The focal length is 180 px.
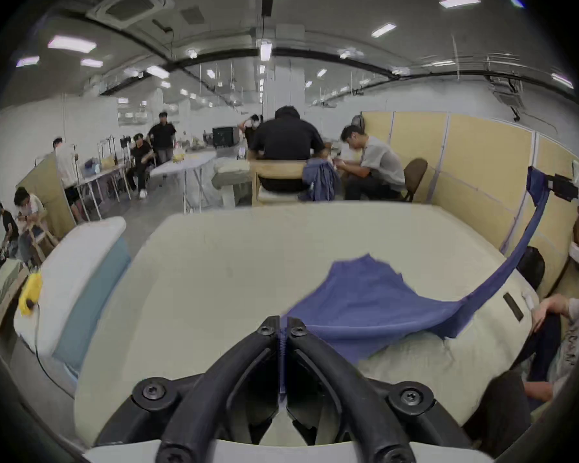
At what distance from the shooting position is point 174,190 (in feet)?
10.063

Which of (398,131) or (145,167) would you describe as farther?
(145,167)

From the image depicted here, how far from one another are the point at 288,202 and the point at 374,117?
8.085 ft

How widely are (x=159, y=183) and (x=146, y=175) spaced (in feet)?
2.143

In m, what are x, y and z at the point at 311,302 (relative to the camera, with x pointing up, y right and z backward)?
(-0.190, 0.059, -0.470)

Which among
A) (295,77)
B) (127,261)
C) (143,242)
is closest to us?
(127,261)

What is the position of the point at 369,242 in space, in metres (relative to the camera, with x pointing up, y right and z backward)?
(-0.045, 0.338, -0.729)

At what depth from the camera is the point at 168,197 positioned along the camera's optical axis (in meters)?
2.741

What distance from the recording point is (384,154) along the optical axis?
53.81 inches

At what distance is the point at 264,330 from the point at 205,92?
8065 mm

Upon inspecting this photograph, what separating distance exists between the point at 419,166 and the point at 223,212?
1.728 meters

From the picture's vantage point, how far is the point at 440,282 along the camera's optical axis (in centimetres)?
51.2

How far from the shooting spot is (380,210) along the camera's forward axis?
3.336 ft

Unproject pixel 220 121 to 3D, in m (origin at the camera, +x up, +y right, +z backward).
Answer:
(4.234, -2.623, -5.922)

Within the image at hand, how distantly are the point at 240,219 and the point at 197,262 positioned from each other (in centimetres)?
33.8

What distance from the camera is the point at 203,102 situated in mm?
5386

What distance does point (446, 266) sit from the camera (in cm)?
58.3

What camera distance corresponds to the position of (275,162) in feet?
3.488

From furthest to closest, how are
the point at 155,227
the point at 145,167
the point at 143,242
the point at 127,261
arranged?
1. the point at 145,167
2. the point at 155,227
3. the point at 143,242
4. the point at 127,261

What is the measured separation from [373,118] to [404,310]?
309.0 cm

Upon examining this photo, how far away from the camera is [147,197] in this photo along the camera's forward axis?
2796mm

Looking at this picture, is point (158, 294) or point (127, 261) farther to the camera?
point (127, 261)

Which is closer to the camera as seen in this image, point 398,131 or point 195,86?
point 398,131
